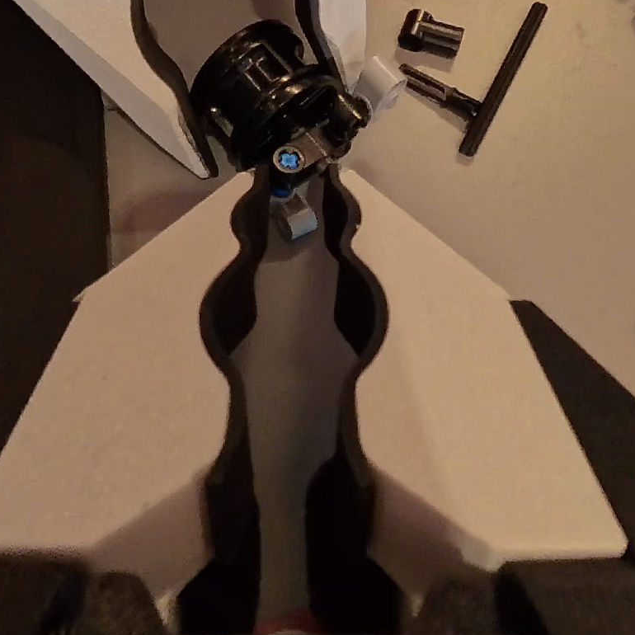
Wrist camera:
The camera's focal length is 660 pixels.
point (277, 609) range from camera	14.8 centimeters
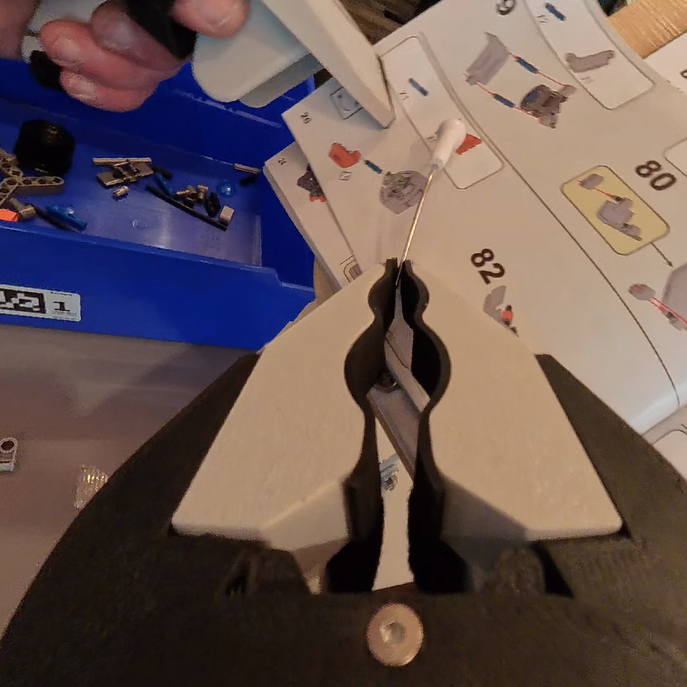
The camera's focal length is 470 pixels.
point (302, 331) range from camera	10.3 centimeters
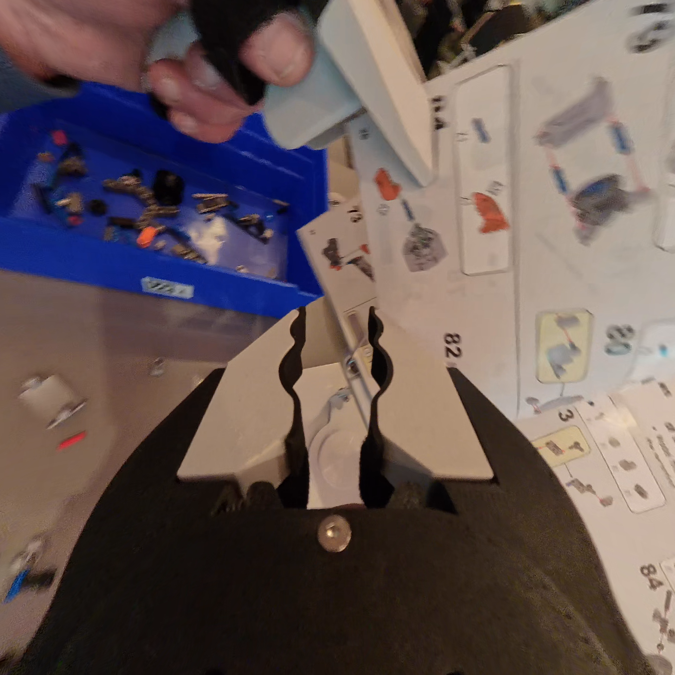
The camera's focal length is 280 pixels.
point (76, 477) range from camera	22.7 centimeters
